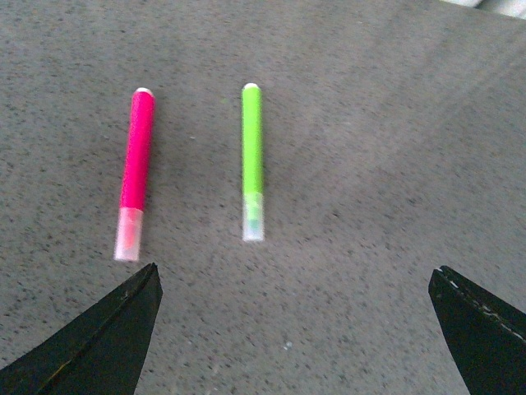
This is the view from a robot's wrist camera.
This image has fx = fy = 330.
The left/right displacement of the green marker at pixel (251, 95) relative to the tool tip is 1.9cm left.
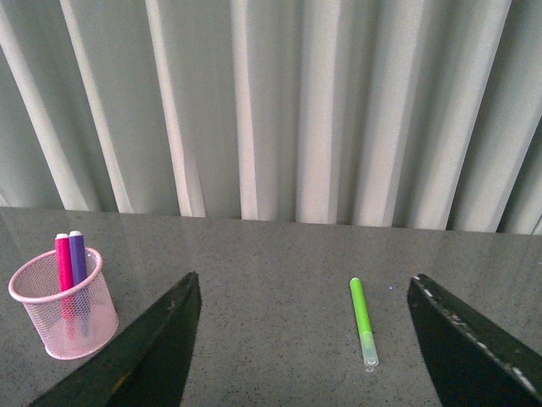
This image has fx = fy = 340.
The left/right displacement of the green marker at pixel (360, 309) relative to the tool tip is 10.7cm right.
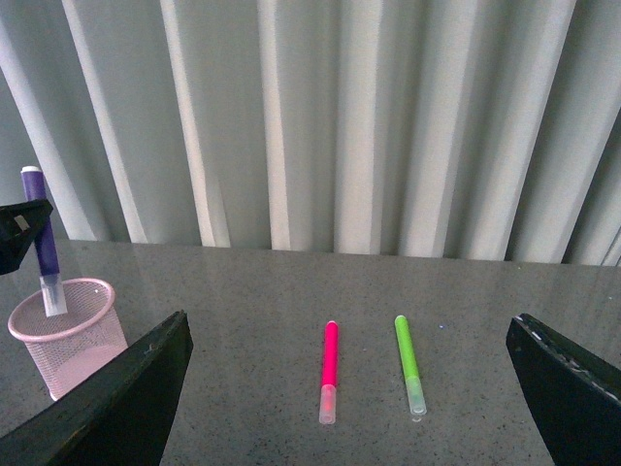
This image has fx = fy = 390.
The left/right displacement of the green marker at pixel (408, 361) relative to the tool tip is 10.0cm right.
